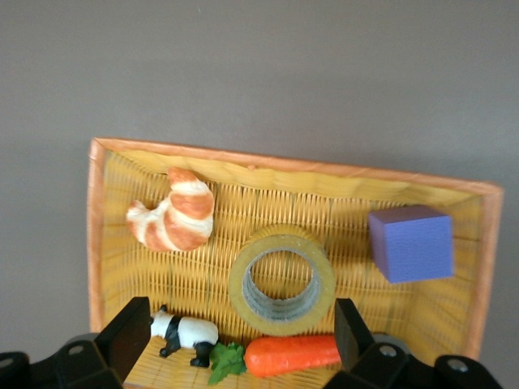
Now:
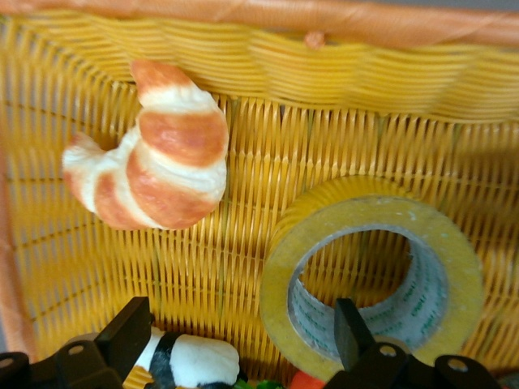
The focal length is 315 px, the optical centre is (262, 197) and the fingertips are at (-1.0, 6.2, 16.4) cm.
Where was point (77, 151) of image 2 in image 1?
[135, 210]
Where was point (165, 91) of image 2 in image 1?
[184, 184]
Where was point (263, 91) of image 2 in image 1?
[232, 180]
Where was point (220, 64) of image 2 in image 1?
[211, 170]
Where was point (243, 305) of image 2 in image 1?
[221, 298]
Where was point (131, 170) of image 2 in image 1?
[166, 221]
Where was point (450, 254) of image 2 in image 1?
[317, 261]
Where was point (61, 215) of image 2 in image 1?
[124, 243]
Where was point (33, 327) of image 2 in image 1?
[104, 306]
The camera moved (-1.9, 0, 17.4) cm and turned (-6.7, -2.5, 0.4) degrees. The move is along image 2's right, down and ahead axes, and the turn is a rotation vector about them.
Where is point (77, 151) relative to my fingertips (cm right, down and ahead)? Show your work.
In image 1: (135, 210)
Lens distortion: small
With the camera's turn undone = (135, 210) rotated by (6.7, 2.5, -0.4) degrees = (150, 174)
Disparity in x = 150 - 77 = 73 px
Pixels from centre = 150 - 262 = -112 px
Depth = (focal length × move right - pixels from centre × move ahead) / disparity = (315 × (-1.9) - (-112) × 17.4) / 73 = (-598.5 - (-1948.8)) / 73 = 1350.3 / 73 = 18.5 cm
Right of the camera = (x - centre x) × depth / focal length = (77 - 262) × 18.5 / 315 = -10.9 cm
Down from the camera = (y - centre y) × depth / focal length = (151 - 197) × 18.5 / 315 = -2.7 cm
From the fingertips = (right, down, depth) - fingertips = (-10.9, -2.7, 18.5) - (-1.0, 6.2, 16.4) = (-9.9, -8.9, 2.1) cm
Would closing now pinch that exact spot? no
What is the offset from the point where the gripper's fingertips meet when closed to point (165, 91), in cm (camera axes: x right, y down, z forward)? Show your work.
In image 1: (184, 184)
Lens distortion: small
With the camera's turn undone = (184, 184) rotated by (6.7, 2.5, -0.4) degrees = (197, 148)
Disparity in y = 148 - 91 = 57 px
Pixels from centre = 148 - 197 = -49 px
Depth = (focal length × move down - pixels from centre × move ahead) / disparity = (315 × 0 - (-49) × 17.4) / 57 = (0 - (-852.6)) / 57 = 852.6 / 57 = 15.0 cm
Right of the camera = (x - centre x) × depth / focal length = (165 - 262) × 15.0 / 315 = -4.6 cm
Down from the camera = (y - centre y) × depth / focal length = (91 - 197) × 15.0 / 315 = -5.0 cm
From the fingertips = (right, down, depth) - fingertips = (-4.6, -5.0, 15.0) - (-1.0, 6.2, 16.4) = (-3.6, -11.2, -1.4) cm
Would closing now pinch that exact spot? no
